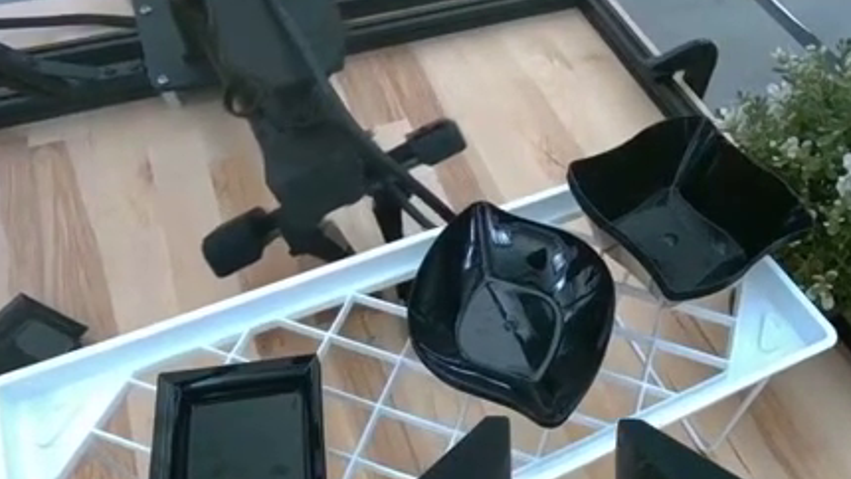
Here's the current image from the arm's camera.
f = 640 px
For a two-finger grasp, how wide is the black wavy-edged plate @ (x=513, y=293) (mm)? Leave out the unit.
84

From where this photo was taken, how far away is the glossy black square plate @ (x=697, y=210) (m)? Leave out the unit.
0.310

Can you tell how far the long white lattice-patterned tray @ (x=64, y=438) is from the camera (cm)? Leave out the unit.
25.8

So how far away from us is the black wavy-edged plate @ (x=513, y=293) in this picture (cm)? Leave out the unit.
26.4

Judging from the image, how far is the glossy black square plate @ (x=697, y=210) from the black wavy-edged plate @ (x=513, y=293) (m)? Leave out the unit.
0.110

